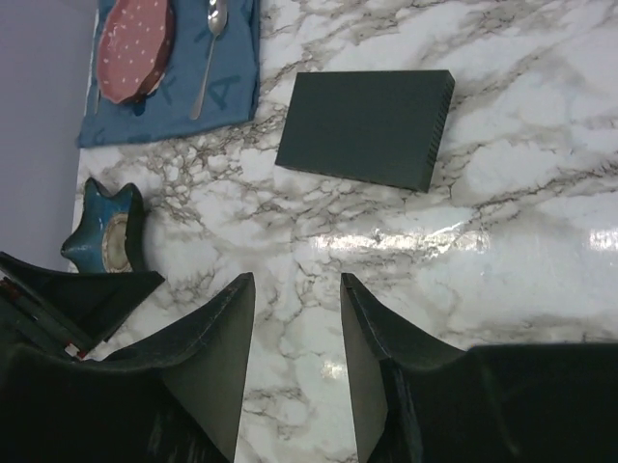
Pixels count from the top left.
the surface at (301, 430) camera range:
38 cm
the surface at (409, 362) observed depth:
7 cm
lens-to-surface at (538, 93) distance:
29 cm
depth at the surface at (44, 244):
68 cm
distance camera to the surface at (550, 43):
29 cm
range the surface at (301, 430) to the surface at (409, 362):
36 cm
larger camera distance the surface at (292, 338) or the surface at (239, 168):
the surface at (239, 168)
